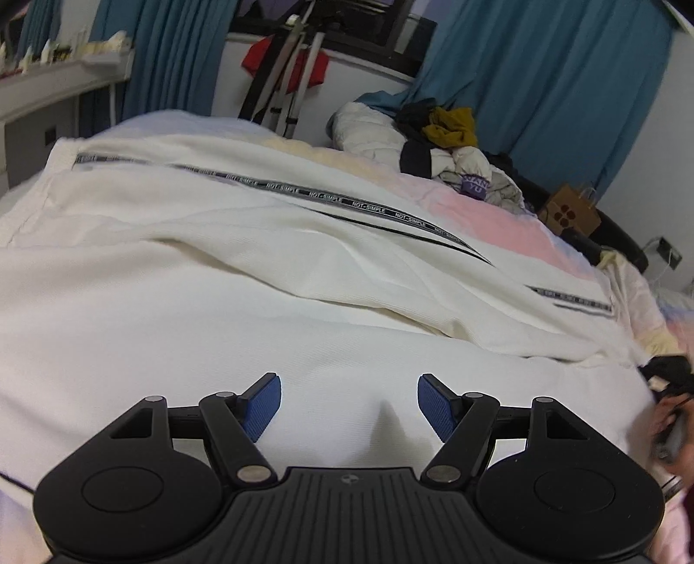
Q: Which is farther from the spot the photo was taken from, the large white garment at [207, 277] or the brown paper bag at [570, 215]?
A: the brown paper bag
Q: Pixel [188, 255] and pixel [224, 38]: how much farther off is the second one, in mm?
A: 955 millimetres
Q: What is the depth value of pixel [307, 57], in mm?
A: 1104 millimetres
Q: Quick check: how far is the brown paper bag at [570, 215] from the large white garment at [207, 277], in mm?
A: 1815 millimetres
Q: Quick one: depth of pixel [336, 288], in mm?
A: 271 millimetres
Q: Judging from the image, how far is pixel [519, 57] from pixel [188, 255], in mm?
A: 1868 millimetres
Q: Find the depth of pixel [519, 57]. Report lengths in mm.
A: 1176 millimetres
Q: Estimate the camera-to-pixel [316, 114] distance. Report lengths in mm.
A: 1531 millimetres
